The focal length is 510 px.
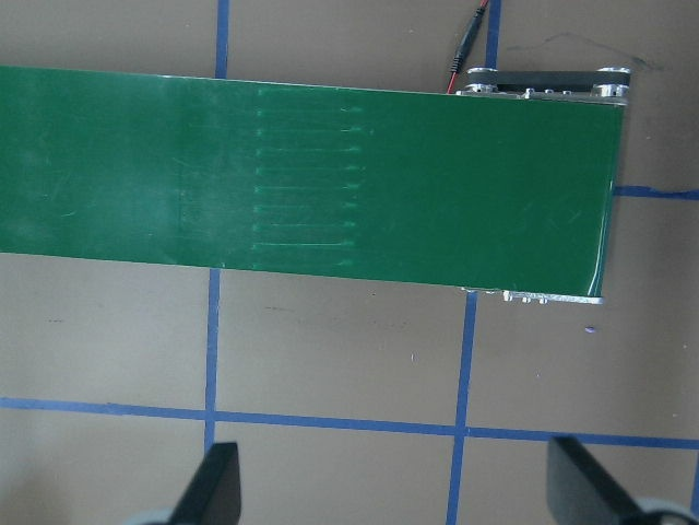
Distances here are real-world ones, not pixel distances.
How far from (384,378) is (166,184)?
26.4 centimetres

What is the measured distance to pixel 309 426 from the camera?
1.622 ft

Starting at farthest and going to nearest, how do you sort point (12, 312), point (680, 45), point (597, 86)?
1. point (12, 312)
2. point (680, 45)
3. point (597, 86)

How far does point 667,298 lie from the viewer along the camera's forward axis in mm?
472

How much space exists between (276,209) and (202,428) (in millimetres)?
242

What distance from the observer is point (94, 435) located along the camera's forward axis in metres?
0.50

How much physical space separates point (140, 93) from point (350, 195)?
0.602 feet

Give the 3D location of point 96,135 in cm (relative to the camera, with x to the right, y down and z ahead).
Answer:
(-20.5, -10.1, 40.2)

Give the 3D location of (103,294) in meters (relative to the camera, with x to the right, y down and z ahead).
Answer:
(-0.241, 0.032, 0.484)

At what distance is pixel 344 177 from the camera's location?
0.40 m

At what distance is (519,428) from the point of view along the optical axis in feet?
1.61

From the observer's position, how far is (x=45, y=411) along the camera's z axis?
49.9 cm

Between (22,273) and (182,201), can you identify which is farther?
(22,273)

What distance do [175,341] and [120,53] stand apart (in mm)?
271

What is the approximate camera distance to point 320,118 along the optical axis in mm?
397

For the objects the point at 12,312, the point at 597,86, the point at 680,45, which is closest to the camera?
the point at 597,86

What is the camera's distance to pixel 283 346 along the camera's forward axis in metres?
0.49

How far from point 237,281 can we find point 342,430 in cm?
17.7

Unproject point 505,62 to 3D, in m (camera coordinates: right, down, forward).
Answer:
(0.135, -0.178, 0.452)

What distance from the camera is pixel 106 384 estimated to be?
0.49 meters

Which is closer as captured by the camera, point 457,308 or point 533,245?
point 533,245

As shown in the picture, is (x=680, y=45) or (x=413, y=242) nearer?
(x=413, y=242)

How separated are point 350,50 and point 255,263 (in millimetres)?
209
